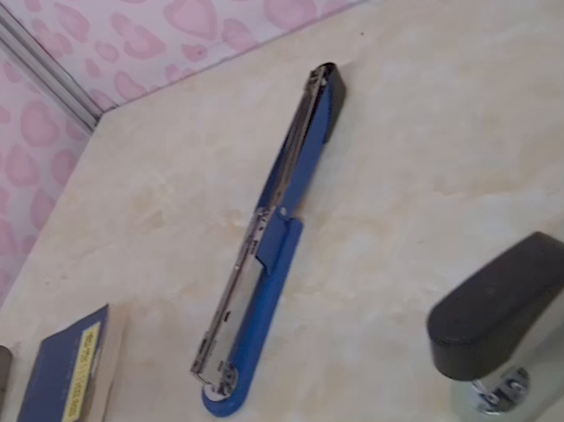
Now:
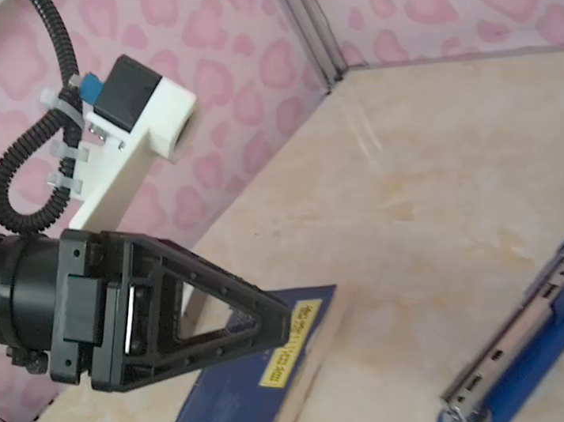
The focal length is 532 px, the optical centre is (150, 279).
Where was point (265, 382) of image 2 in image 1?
[65, 420]
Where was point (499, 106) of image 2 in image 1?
[209, 109]
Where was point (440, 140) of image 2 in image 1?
[173, 150]
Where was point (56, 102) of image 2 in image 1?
moved
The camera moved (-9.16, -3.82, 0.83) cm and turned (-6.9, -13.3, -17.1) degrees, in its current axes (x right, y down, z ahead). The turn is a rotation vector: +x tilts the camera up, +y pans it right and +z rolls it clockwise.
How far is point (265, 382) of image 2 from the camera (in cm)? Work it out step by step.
Same point in image 1: (65, 420)
Lens distortion: small, but non-square pixels can throw off triangulation
Estimated depth ≈ 48.2 cm
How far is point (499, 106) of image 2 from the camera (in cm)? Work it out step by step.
Same point in image 1: (209, 109)
Lens distortion: small, but non-square pixels can throw off triangulation
Estimated depth ≈ 54.0 cm
